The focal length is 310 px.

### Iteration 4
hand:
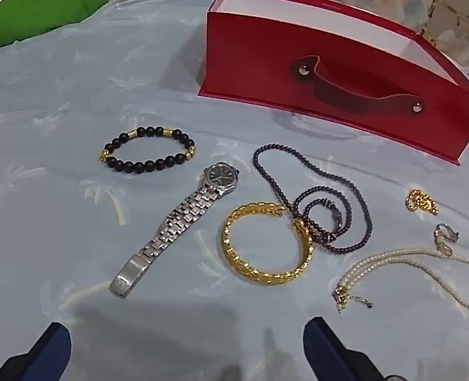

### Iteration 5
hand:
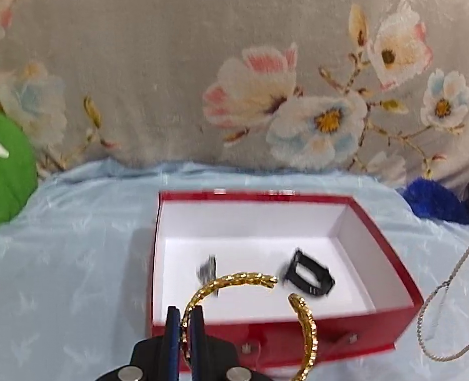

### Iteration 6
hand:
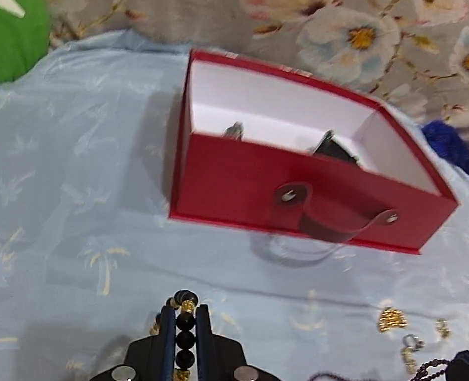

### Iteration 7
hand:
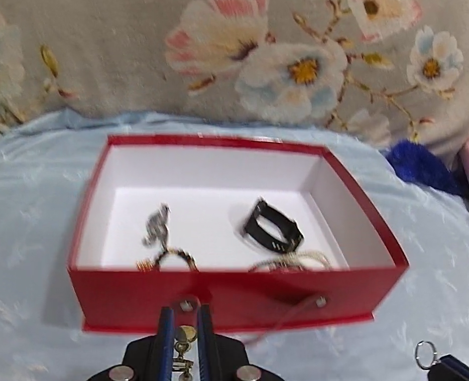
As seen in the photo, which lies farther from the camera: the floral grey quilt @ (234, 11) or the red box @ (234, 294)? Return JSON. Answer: {"estimate": "floral grey quilt"}
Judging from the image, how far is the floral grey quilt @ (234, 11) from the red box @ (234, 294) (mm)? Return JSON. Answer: {"estimate_mm": 451}
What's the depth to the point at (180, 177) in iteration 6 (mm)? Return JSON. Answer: {"estimate_mm": 271}
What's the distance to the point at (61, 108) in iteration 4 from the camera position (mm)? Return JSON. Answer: {"estimate_mm": 276}
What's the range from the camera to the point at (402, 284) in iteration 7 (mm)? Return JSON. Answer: {"estimate_mm": 380}
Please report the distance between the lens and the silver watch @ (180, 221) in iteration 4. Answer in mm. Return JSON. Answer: {"estimate_mm": 197}
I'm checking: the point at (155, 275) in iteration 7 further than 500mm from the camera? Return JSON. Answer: {"estimate": false}
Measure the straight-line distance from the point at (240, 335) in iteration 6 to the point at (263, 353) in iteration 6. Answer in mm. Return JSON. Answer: {"estimate_mm": 23}
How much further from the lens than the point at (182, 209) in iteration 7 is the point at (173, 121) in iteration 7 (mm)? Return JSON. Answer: {"estimate_mm": 187}
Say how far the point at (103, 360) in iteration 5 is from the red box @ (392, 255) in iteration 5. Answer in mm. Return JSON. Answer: {"estimate_mm": 405}
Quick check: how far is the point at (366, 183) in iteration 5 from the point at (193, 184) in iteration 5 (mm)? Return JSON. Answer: {"estimate_mm": 398}
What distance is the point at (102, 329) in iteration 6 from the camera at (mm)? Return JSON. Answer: {"estimate_mm": 181}
